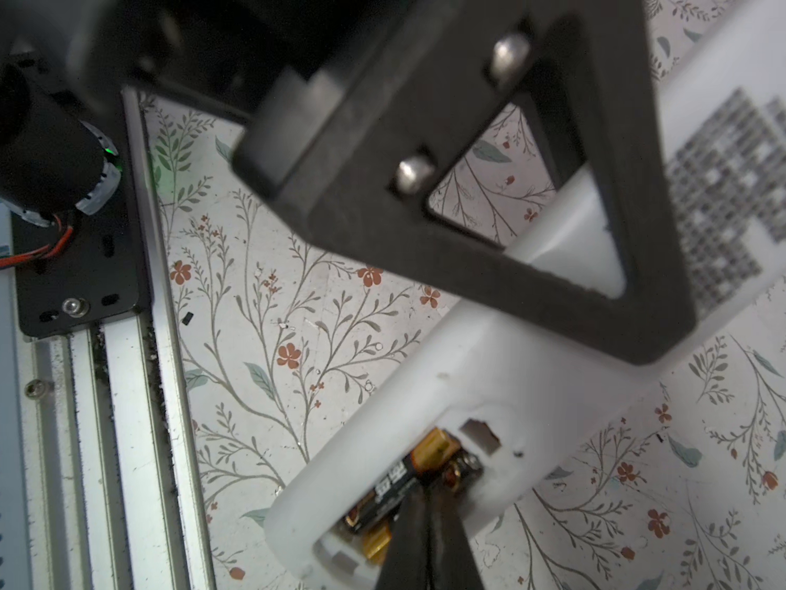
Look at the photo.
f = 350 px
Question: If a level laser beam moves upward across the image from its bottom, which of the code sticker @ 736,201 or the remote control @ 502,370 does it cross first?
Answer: The remote control.

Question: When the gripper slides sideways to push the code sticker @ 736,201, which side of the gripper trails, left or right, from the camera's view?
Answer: Left.

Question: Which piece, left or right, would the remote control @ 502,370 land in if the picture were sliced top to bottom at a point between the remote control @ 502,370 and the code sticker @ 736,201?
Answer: Left.

